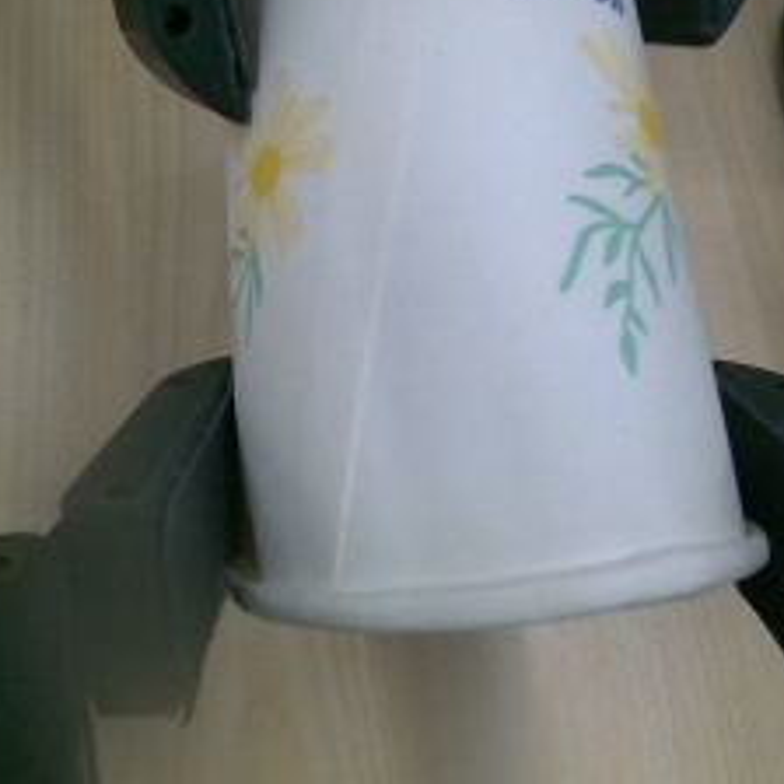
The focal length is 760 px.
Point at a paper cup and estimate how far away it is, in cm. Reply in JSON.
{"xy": [484, 453], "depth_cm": 5.7}
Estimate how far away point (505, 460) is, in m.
0.057
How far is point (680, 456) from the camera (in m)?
0.061
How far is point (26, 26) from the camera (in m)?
0.170
